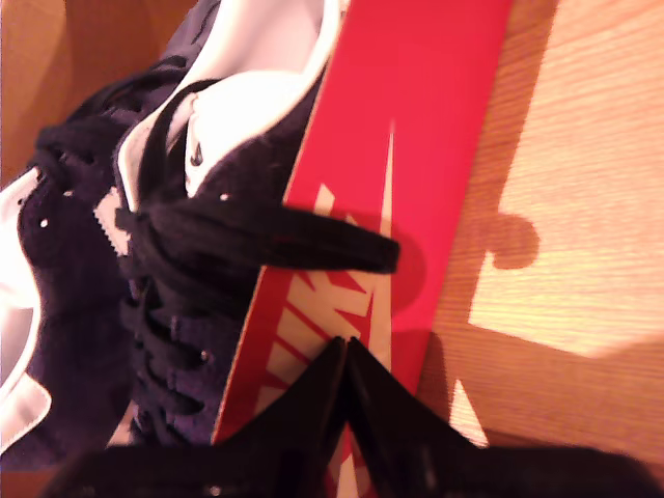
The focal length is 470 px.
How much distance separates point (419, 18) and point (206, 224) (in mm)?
91

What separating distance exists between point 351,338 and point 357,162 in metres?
0.049

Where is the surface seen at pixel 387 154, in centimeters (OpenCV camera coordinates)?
(1.5, -2.8, 14.0)

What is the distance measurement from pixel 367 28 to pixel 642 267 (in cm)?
10.5

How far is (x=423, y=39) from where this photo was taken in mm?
148

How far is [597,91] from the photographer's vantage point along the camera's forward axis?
162 mm

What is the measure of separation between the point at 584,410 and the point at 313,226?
0.321 ft

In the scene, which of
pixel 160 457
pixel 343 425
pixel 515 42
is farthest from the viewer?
pixel 515 42

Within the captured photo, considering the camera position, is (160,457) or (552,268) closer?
(160,457)

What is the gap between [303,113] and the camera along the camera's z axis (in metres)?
0.129

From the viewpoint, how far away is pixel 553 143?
167 millimetres

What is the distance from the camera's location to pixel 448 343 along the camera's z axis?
0.170 meters

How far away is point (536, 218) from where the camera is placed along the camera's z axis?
6.43 inches

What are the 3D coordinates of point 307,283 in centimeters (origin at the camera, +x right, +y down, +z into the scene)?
(-0.8, 0.9, 12.0)

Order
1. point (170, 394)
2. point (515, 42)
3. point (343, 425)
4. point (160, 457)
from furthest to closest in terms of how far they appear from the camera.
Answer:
point (515, 42) → point (170, 394) → point (343, 425) → point (160, 457)

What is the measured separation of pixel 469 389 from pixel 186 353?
0.094 m

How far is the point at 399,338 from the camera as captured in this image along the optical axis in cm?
15.6

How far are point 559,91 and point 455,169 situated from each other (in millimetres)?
46

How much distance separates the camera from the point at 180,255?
12.9cm

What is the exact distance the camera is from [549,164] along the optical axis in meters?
0.166

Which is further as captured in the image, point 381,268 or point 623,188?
point 623,188

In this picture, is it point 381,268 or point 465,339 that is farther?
point 465,339

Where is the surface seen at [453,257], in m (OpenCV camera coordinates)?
(0.044, 0.003, 0.178)
